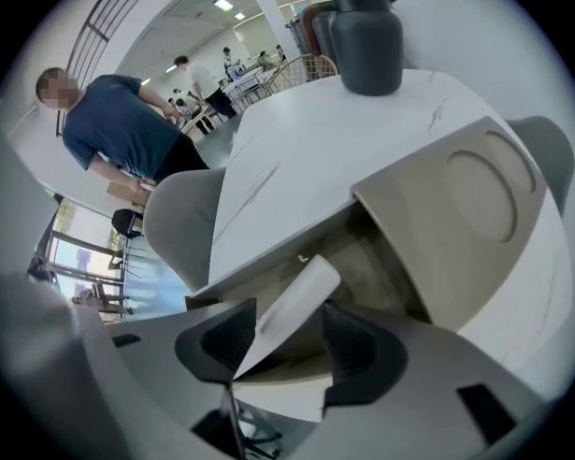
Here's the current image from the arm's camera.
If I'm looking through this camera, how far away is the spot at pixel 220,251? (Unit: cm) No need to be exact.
roughly 21 cm
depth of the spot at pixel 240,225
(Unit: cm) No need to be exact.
roughly 21 cm
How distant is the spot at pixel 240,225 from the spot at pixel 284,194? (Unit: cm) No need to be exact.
roughly 8 cm
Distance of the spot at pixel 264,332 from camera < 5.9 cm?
no
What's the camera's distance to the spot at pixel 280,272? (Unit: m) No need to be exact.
roughly 0.16 m
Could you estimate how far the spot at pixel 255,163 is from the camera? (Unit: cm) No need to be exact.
roughly 25 cm
